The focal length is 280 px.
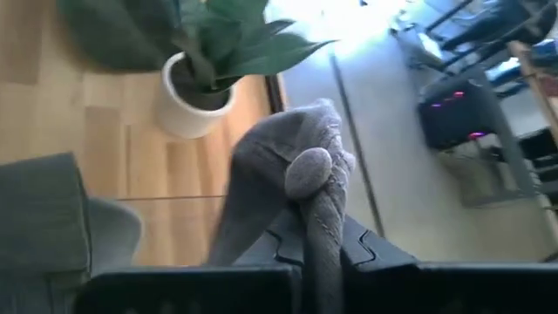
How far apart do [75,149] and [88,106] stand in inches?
2.31

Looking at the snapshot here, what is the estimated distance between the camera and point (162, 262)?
1.091 ft

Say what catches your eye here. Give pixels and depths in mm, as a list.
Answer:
- top button [307, 170]: 87 mm

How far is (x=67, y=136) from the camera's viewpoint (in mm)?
323

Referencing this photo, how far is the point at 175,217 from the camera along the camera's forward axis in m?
0.360

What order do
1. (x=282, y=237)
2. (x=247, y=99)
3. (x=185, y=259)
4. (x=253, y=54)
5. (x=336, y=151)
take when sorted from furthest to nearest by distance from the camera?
(x=247, y=99) > (x=185, y=259) > (x=253, y=54) > (x=336, y=151) > (x=282, y=237)

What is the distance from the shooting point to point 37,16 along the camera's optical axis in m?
0.350

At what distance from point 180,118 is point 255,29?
0.490 ft

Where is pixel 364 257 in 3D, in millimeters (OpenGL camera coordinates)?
(17, -22, -60)

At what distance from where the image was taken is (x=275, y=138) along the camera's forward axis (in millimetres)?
114

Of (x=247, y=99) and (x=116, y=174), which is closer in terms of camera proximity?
(x=116, y=174)

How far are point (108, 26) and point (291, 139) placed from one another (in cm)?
37.1

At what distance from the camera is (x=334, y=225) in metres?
0.076

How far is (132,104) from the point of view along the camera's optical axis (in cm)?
37.8

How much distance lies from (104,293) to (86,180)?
1.150 feet

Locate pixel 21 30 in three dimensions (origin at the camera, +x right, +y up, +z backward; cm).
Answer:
(-31.5, 15.2, -33.4)

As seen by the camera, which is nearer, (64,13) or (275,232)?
(275,232)

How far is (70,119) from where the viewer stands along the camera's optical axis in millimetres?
330
